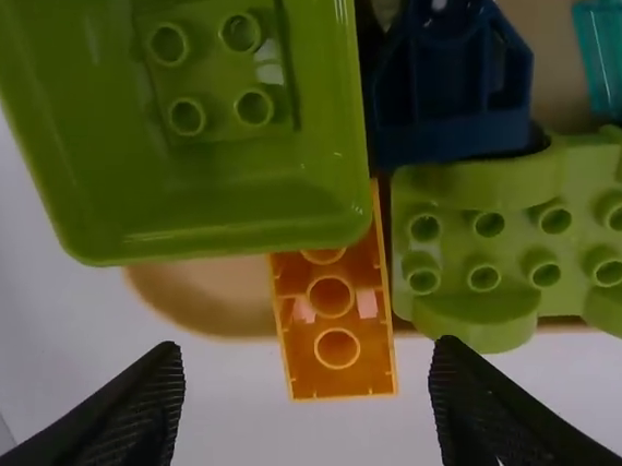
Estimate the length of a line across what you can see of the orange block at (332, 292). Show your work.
Physical span ~ 3.2 cm
Edge pixels: (272, 298), (388, 288)
Span in pixels = sqrt((388 - 272)**2 + (298 - 288)**2) = 116 px
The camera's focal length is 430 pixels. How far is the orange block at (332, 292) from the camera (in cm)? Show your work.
Distance = focal length * physical span / span in pixels = 430 * 3.2 / 116 = 11.9 cm
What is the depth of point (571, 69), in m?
0.11
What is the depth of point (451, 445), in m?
0.08
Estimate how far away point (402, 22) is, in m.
0.08
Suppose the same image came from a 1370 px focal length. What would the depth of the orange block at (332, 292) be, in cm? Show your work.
Distance = focal length * physical span / span in pixels = 1370 * 3.2 / 116 = 37.8 cm
